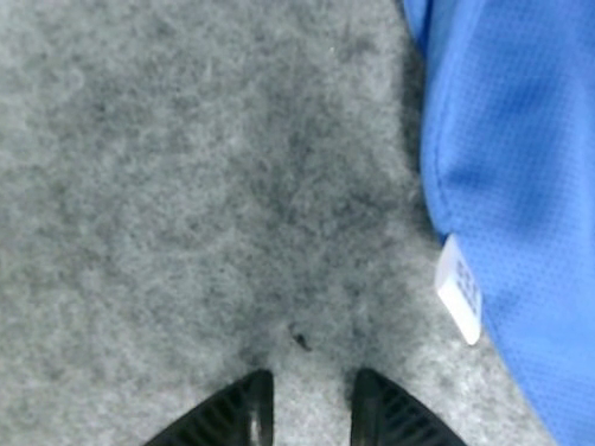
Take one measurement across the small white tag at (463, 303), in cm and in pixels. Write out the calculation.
Real size: about 1.9 cm
Edge pixels: (441, 254), (479, 337)
Size in the image = sqrt((479 - 441)^2 + (337 - 254)^2) = 91 px
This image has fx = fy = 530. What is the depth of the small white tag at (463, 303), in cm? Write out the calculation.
Distance from the camera = focal length * real size / size in the image = 530 * 1.9 / 91 = 11.1 cm
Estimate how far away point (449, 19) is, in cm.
10.5
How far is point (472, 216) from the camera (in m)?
0.112
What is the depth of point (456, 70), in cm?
10.9
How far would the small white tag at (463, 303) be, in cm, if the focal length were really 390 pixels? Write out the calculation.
Distance from the camera = focal length * real size / size in the image = 390 * 1.9 / 91 = 8.1 cm
